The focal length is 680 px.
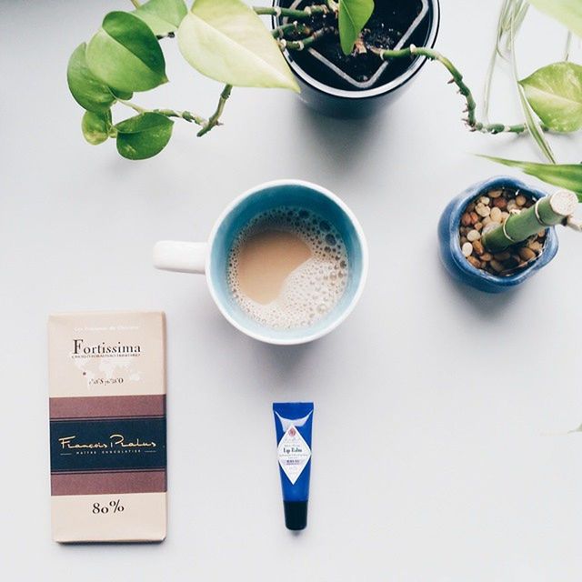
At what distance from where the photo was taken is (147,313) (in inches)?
26.0

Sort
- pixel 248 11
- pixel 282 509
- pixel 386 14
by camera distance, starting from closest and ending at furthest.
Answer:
pixel 248 11 → pixel 386 14 → pixel 282 509

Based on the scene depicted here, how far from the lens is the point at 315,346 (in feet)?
2.19

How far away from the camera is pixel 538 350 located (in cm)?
67

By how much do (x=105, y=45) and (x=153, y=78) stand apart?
3 centimetres

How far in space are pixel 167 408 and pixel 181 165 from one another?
0.24 m

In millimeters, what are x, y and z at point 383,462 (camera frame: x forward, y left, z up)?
(669, -91, -168)

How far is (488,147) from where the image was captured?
66 cm

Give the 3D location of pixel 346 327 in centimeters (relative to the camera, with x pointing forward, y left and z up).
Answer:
(67, -5, -4)

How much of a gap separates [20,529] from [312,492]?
0.97ft

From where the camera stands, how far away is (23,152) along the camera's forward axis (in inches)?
26.4

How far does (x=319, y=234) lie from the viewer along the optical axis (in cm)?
63

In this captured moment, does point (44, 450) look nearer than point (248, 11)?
No

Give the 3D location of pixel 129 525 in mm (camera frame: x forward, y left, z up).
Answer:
(671, 159, -231)

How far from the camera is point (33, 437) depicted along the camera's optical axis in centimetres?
68

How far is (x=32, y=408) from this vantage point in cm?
68

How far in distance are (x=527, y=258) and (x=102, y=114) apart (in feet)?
1.29

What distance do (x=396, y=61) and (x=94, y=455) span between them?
0.46 m

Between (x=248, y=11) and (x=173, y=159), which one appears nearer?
(x=248, y=11)

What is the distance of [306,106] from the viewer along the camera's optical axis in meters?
0.65

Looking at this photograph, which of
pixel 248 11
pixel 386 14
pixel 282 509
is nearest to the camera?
pixel 248 11

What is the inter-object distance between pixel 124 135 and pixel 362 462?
38 centimetres

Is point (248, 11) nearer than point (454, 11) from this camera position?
Yes
